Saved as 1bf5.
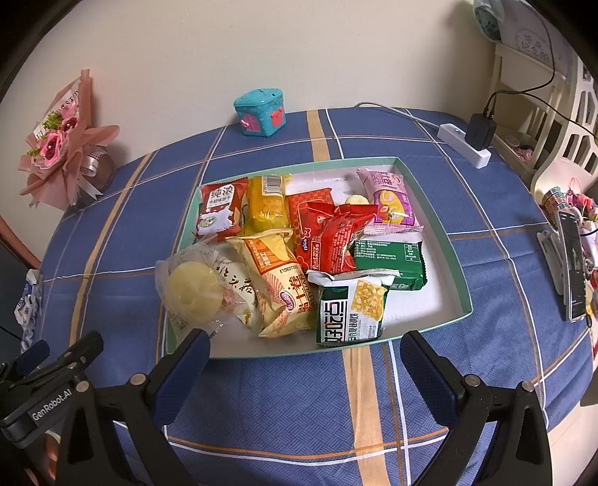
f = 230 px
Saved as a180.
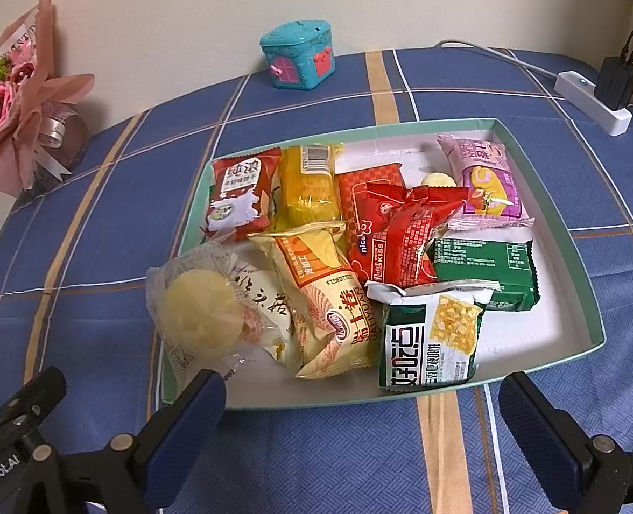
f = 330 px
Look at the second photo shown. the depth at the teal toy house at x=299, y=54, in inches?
Depth: 14.2 inches.
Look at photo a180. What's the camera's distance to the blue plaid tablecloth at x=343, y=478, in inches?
The depth is 6.4 inches.
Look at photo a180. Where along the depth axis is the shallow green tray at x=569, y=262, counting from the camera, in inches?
It's 7.2 inches away.
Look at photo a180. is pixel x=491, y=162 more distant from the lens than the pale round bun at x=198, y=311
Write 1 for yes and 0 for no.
1
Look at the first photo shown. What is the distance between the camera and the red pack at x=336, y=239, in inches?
Close to 7.3 inches.
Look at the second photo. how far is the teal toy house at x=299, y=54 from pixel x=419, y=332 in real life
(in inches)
It comes to 14.4 inches.
